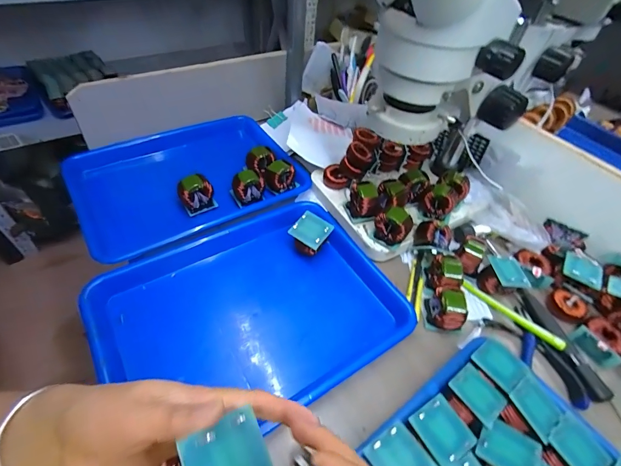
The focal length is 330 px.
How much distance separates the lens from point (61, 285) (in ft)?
4.30

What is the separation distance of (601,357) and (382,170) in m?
0.39

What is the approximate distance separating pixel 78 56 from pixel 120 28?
9.81 inches

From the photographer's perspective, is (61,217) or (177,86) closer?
(177,86)

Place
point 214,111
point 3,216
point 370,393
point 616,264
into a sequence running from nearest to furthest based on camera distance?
1. point 370,393
2. point 616,264
3. point 214,111
4. point 3,216

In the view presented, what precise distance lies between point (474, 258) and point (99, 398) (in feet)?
1.48

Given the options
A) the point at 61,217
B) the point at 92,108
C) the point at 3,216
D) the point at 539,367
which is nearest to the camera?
the point at 539,367

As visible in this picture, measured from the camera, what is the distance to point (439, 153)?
0.59 metres

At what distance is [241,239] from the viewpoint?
18.59 inches

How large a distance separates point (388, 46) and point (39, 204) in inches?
57.38

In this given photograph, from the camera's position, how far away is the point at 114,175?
57.3cm

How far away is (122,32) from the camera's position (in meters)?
1.20

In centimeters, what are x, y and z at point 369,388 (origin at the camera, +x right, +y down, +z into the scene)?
(6.7, 17.5, 37.1)

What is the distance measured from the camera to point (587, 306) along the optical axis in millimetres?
451

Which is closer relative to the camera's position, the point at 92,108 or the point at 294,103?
the point at 92,108

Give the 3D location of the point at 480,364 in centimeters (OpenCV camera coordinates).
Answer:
(17.8, 13.8, 34.4)

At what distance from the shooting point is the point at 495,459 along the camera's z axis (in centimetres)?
28.8

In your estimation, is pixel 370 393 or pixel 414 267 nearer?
pixel 370 393

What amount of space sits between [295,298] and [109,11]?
113.3 cm

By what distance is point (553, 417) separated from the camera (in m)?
0.32

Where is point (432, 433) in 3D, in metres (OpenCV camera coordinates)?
(0.111, 0.182, 0.298)

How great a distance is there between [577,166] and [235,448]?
0.61 metres

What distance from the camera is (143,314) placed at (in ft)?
1.32
